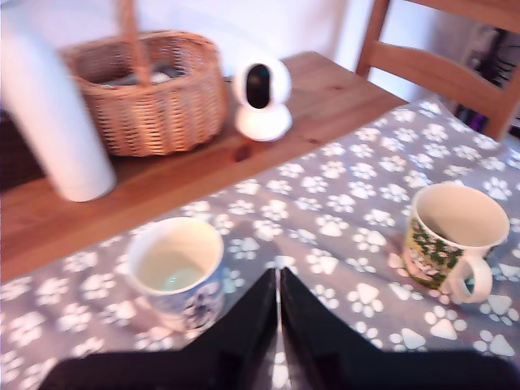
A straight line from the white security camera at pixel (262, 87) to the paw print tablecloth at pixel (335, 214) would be 20 cm long.
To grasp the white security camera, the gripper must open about 7 cm.
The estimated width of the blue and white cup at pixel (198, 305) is 8 cm.
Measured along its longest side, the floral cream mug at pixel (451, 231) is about 10 cm.
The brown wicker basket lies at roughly 48 cm from the camera.
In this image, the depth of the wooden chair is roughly 68 cm.
